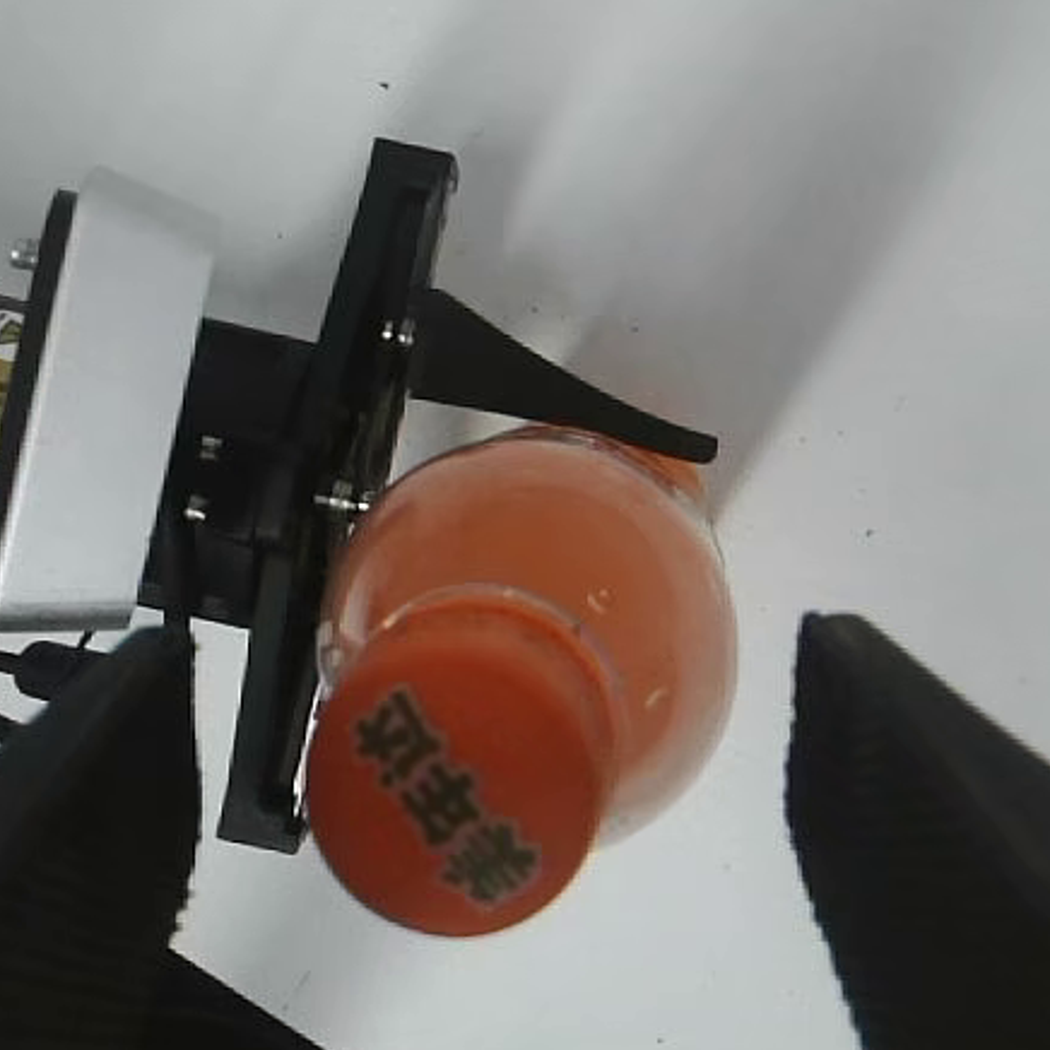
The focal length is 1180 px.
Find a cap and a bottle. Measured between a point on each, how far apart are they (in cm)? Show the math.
Cap: at (458, 771), depth: about 11.0 cm
Bottle: at (528, 634), depth: about 11.5 cm
Difference across the image: about 1.4 cm
Depth difference = 11.5 - 11.0 = 0.5 cm
Distance = sqrt(difference across the image^2 + depth difference^2) = sqrt(1.4^2 + 0.5^2) = 1.5 cm
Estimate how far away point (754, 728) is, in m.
0.34
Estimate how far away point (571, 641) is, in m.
0.12
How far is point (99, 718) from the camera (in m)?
0.10
